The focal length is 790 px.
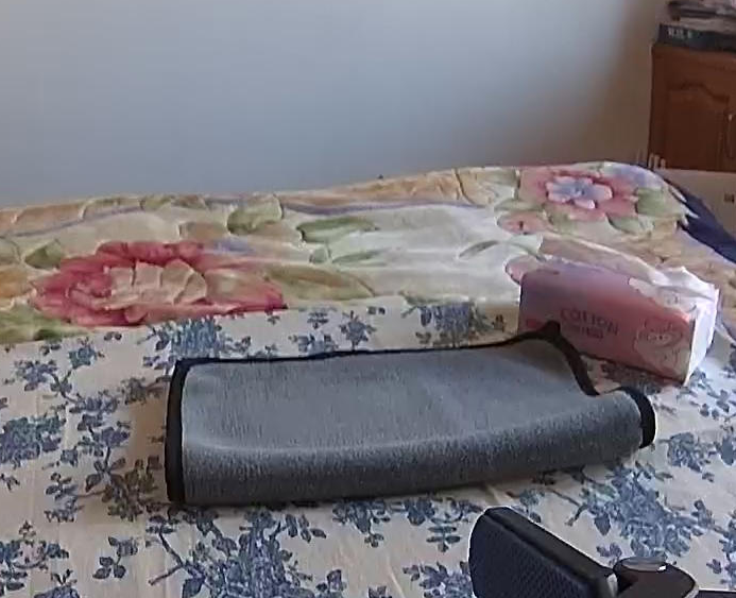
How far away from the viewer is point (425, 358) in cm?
60.6

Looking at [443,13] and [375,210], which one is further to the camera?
[443,13]

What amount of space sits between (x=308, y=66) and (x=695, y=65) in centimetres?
96.7

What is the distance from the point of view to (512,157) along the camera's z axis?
1.982 m

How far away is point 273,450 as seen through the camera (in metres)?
0.435

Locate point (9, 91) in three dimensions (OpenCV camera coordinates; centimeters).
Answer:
(-80.1, -48.4, 162.7)

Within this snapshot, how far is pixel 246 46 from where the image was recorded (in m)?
1.732

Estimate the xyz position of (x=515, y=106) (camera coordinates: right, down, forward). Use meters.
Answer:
(0.382, -0.481, 1.940)

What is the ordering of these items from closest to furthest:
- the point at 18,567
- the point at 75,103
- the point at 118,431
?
the point at 18,567 < the point at 118,431 < the point at 75,103

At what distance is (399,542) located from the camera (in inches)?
15.76

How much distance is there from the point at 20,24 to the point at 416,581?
1.633 m

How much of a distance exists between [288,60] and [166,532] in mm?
1531

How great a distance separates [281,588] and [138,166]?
1.554 m

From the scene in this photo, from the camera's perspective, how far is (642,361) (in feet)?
1.992

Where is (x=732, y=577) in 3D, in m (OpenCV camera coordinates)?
(0.199, 0.142, 0.370)

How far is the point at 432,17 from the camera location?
181.3 centimetres

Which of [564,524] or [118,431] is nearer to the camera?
[564,524]

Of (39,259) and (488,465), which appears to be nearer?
(488,465)

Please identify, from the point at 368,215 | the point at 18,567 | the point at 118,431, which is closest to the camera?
the point at 18,567

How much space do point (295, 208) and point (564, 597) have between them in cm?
96.6

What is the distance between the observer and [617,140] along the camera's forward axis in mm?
2036

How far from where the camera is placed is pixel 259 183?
6.079ft

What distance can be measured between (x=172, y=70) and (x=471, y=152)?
0.752 m
